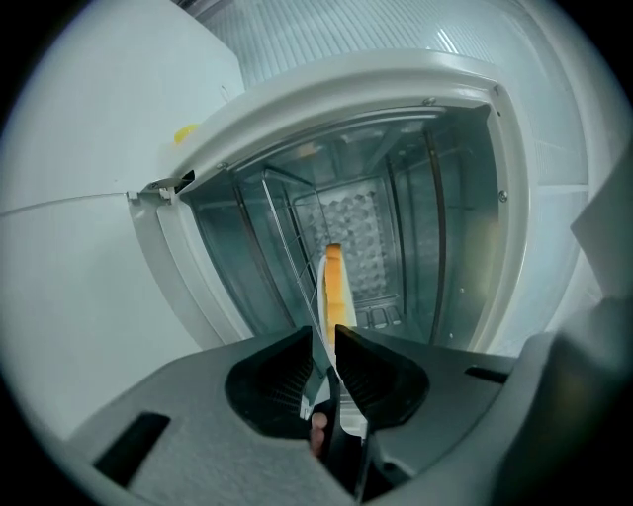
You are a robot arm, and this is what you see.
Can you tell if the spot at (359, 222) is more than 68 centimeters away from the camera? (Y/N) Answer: N
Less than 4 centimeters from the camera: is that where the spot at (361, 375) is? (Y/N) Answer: N
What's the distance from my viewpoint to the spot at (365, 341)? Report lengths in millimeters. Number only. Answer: 72
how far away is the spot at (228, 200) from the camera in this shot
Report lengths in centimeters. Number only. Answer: 13.1
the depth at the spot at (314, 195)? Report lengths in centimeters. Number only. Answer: 28.0
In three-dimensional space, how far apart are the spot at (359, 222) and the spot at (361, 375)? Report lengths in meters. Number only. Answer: 0.265
